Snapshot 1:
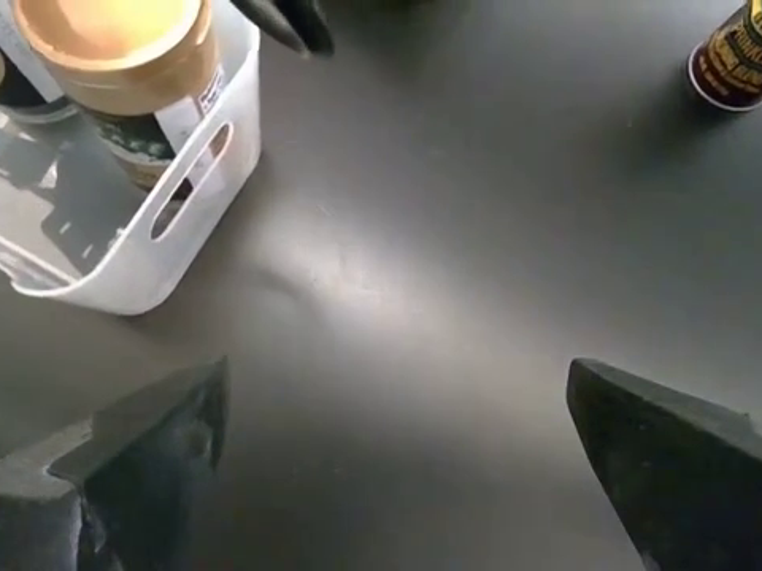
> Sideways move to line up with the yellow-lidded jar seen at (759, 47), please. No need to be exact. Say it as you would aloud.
right twenty centimetres
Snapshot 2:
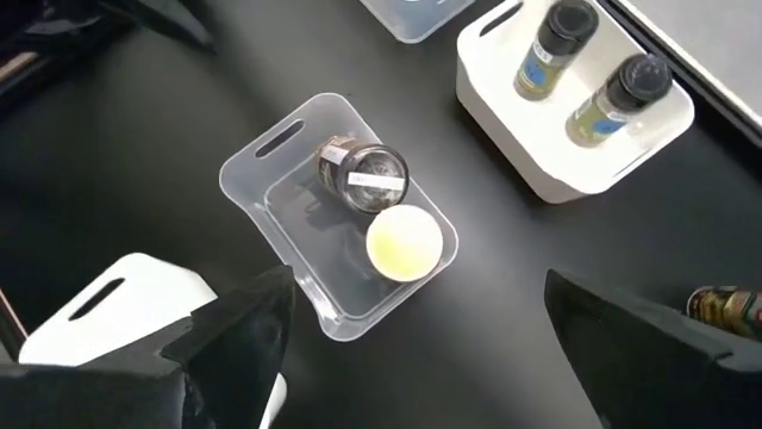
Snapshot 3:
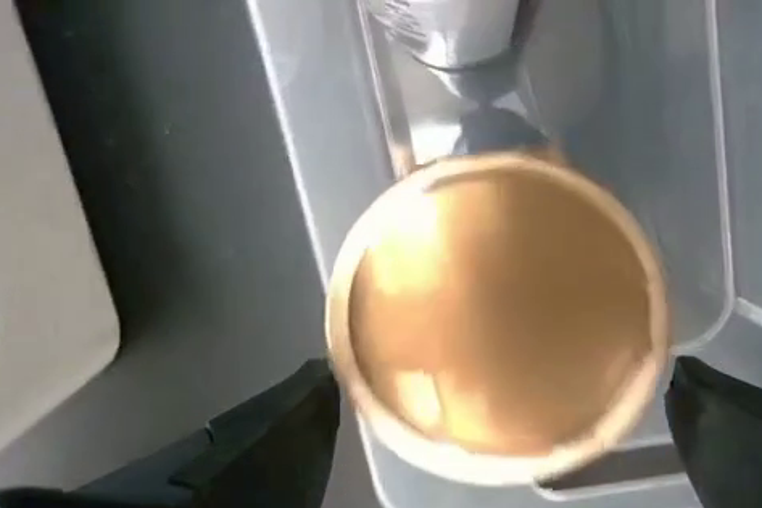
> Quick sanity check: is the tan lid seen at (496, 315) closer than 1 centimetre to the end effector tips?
nope
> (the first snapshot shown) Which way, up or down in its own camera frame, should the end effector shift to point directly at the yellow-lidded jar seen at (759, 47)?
up
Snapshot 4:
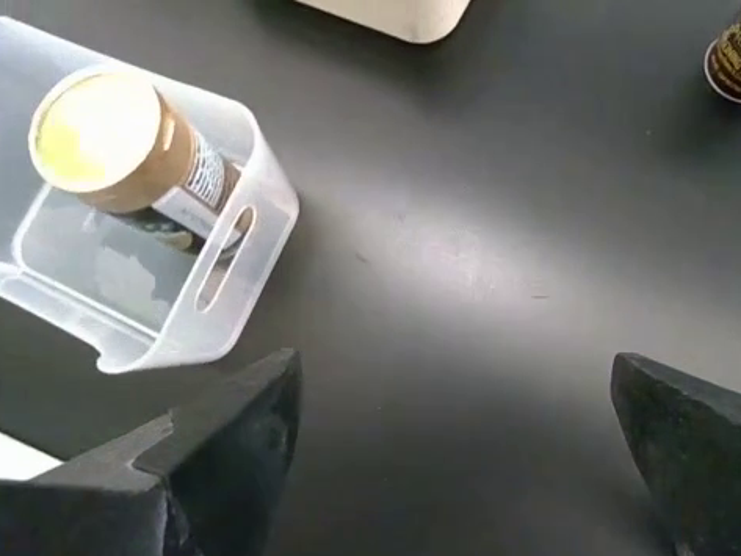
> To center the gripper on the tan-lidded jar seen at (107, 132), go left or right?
left
